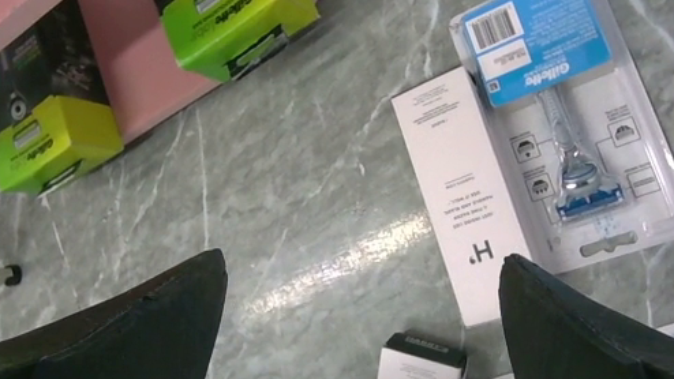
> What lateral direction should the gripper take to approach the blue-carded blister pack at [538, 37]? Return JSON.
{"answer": "right"}
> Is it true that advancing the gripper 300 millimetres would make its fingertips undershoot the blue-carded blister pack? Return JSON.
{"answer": false}
